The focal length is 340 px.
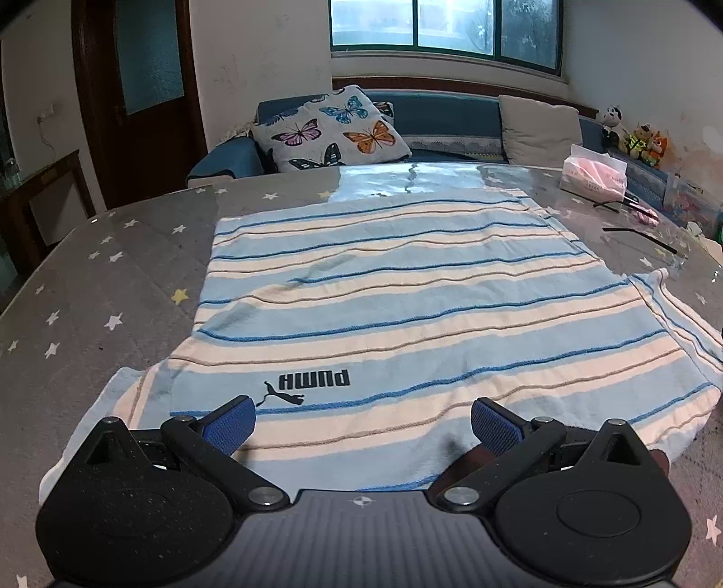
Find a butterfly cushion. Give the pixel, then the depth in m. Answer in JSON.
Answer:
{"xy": [334, 131], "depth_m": 1.360}

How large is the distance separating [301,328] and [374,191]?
285 millimetres

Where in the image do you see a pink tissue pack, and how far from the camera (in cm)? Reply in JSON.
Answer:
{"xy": [591, 174], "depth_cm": 44.3}

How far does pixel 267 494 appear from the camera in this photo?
0.202 feet

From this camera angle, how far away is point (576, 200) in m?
0.458

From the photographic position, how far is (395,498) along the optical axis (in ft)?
0.199

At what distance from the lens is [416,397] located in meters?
0.199

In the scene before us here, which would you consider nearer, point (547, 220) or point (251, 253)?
point (251, 253)

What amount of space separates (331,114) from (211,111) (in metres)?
0.805

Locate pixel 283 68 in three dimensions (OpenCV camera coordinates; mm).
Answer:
(-459, -1419, 1488)

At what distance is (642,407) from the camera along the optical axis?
0.170 meters

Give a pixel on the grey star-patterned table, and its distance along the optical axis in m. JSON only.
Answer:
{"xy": [112, 281], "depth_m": 0.321}

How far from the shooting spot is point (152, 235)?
15.71 inches

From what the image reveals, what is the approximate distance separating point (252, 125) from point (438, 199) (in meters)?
1.518

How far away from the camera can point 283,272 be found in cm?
30.3

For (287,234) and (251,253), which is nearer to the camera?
(251,253)

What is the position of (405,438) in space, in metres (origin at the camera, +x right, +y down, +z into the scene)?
(0.023, 0.066, 0.177)

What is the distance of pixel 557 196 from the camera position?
46.5 cm

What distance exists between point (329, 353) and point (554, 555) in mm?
202

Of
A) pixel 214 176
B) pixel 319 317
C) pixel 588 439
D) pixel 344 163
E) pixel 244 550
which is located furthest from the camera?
pixel 344 163
